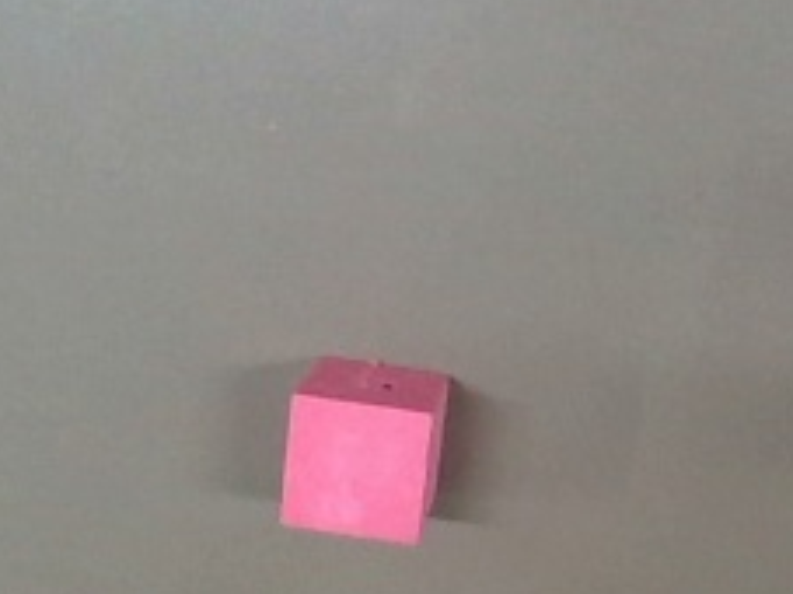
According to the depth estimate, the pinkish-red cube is 56.3 cm from the camera.
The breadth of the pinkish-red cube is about 6.4 cm.
